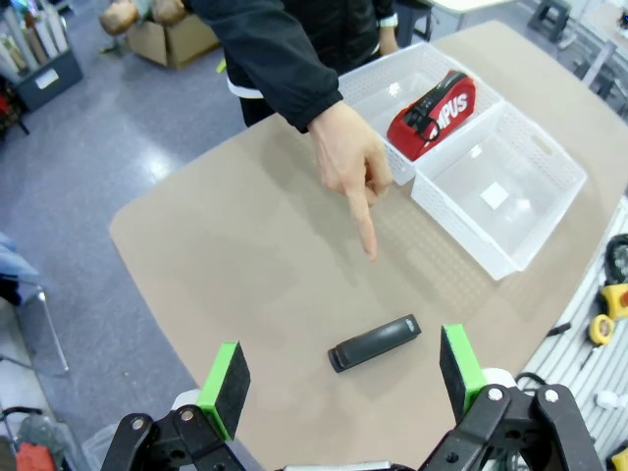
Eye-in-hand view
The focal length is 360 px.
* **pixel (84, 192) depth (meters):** 1.65
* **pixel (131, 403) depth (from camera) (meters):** 1.21
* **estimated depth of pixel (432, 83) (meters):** 0.68
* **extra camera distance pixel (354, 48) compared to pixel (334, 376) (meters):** 0.29
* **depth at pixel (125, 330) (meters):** 1.35
